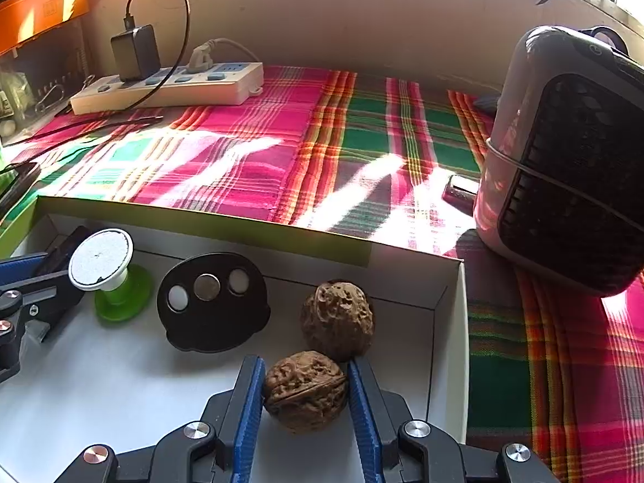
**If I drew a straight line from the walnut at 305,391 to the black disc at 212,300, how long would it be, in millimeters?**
52 millimetres

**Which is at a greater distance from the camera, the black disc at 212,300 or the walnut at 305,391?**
The black disc

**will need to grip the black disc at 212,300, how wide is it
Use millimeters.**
47 millimetres

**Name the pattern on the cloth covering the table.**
Multicoloured plaid

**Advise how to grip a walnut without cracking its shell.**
Close gently, with light, even pressure

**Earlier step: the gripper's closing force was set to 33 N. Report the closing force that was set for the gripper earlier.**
The closing force was set to 33 N.

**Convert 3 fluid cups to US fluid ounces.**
24 US fluid ounces

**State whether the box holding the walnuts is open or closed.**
The box is open.

